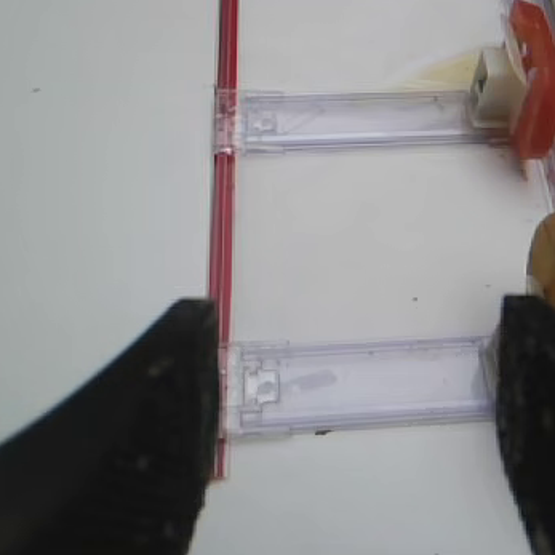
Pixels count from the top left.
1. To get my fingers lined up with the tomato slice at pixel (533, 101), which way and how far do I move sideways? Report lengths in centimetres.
Right: 8.3 centimetres.
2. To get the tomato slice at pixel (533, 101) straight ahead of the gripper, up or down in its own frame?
Down.
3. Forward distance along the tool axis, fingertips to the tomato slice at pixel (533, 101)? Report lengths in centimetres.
About 24.5 centimetres.
